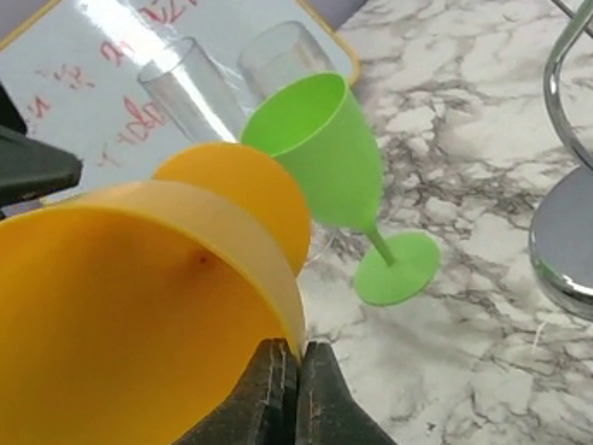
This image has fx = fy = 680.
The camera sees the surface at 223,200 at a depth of 16.6cm.
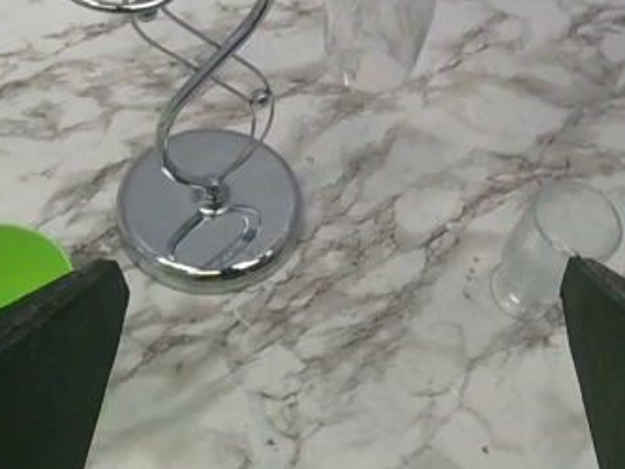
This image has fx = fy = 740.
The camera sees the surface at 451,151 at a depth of 66.8cm.
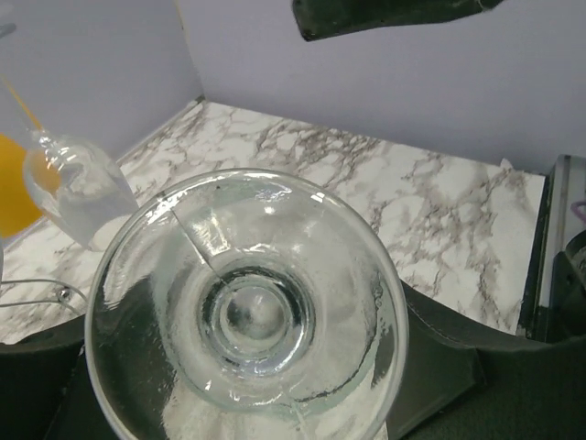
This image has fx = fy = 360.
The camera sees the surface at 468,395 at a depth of 6.2cm.
